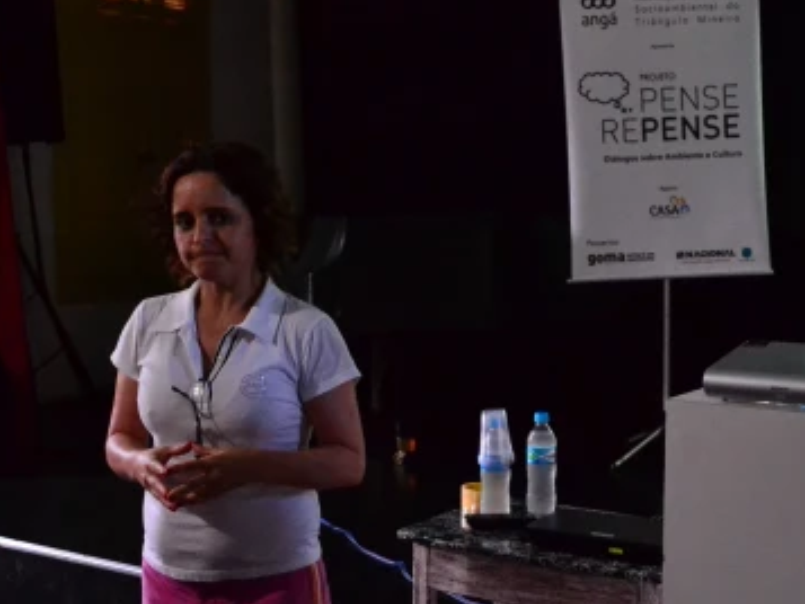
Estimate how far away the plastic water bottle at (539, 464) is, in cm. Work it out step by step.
Endpoints: (541, 411), (541, 517)
Actual span ≈ 20.2 cm
Span in pixels = 517 - 411 = 106 px
Focal length ≈ 1360 px
Depth = focal length * actual span / span in pixels = 1360 * 20.2 / 106 = 259.2 cm
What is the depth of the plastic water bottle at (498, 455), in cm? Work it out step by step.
Endpoints: (496, 408), (496, 514)
Actual span ≈ 20.1 cm
Span in pixels = 514 - 408 = 106 px
Depth = focal length * actual span / span in pixels = 1360 * 20.1 / 106 = 257.9 cm
